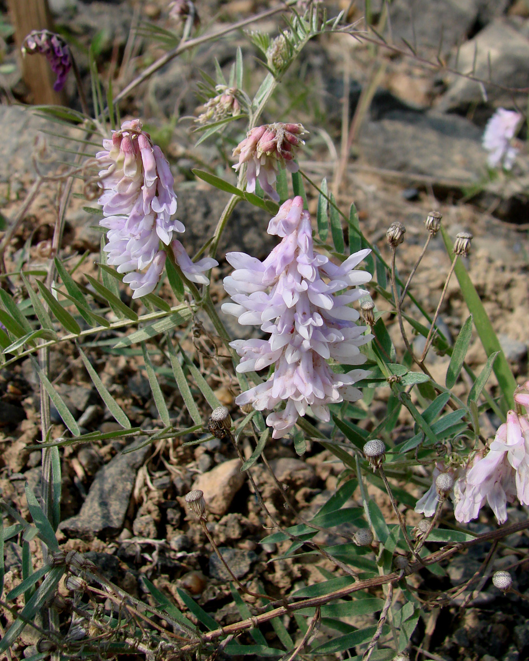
<question>Could you tell me how far apart the stone fragment located at (106, 498) and the large grey rock located at (426, 147) really are? I need it in mm. No need to be exact.</question>
<answer>232</answer>
<question>Depth estimate for the stone fragment located at (106, 498), please. I need it in mm. No need to be exact.</question>
<answer>208</answer>
<question>Camera distance of the surface at (179, 534)? I need it in mm. No need to be exact.</question>
<answer>206</answer>
<question>Range to the large grey rock located at (426, 147)? I need it in mm. No need to be exact.</question>
<answer>370</answer>
<question>Find the real distance, not the image one, between the surface at (54, 563) and the surface at (205, 218). I need it in mm. No need to be exact.</question>
<answer>130</answer>
<question>Estimate how far from the lens the surface at (54, 563) is. I need it in mm. No need to be exact.</question>
<answer>169</answer>
<question>Please tell me the depth of the surface at (355, 192) as seen from the camera. I need it in mm. No need to be exact.</question>
<answer>328</answer>
<question>Roughly how far is the surface at (179, 534) from the surface at (355, 192) in the actual scene? I need it in mm. No need to be exact.</question>
<answer>170</answer>
